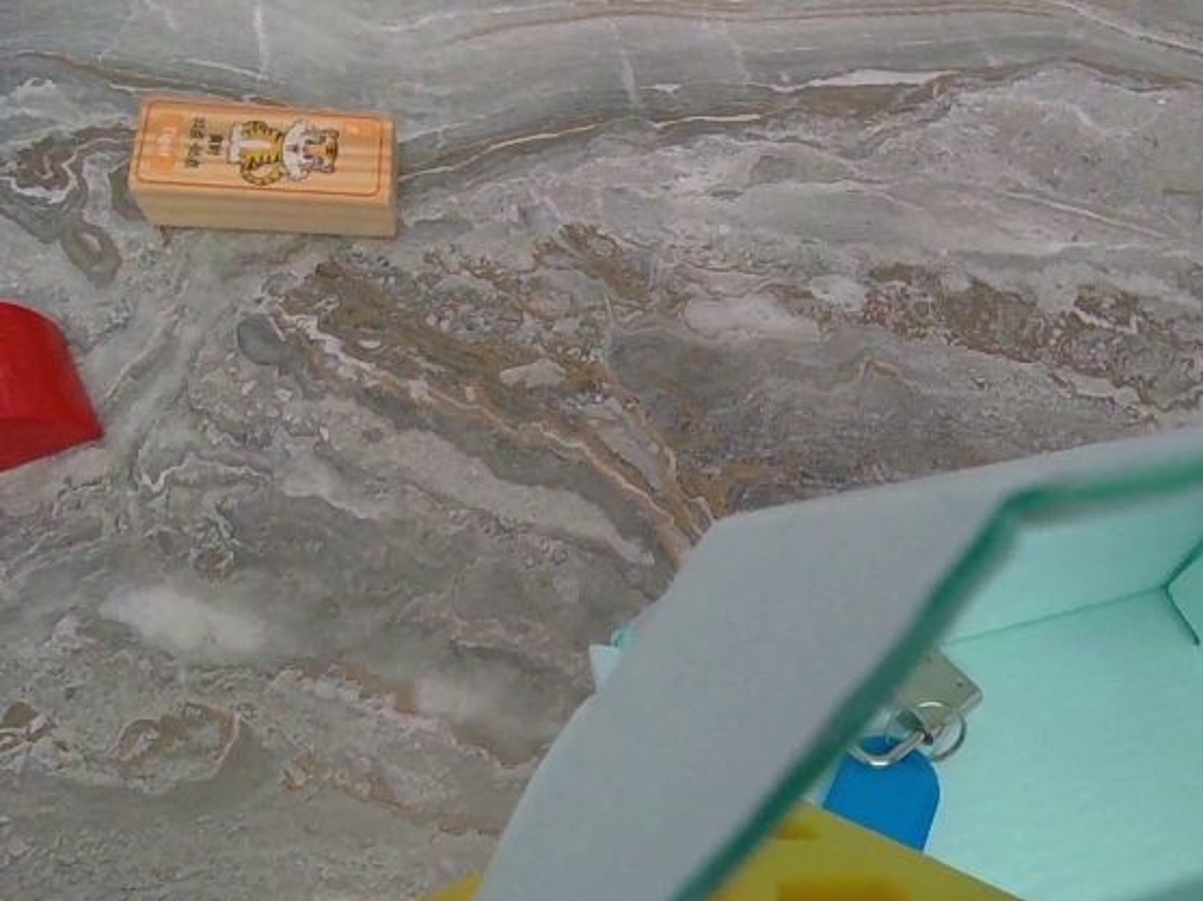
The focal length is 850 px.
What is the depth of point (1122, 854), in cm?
19.0
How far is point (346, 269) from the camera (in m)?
0.22
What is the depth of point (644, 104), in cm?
26.2
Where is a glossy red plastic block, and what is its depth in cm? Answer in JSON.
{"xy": [46, 409], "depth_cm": 17.9}
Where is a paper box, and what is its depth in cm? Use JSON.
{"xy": [1158, 603], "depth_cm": 21.7}
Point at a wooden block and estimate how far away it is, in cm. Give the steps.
Location: (242, 167)
Edge pixels: (133, 160), (396, 173)
Size in pixels = √((396 − 133)² + (173 − 160)²) = 263 px
True size ≈ 6.1 cm
Depth = focal length × true size / size in pixels = 850 × 6.1 / 263 = 19.7 cm
